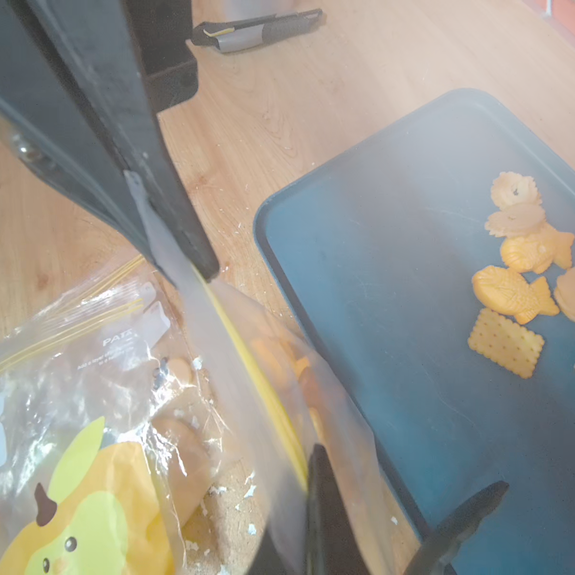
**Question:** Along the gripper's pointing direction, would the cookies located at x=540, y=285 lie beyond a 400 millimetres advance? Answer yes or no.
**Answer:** no

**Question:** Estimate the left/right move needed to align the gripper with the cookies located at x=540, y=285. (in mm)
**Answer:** 181 to the right

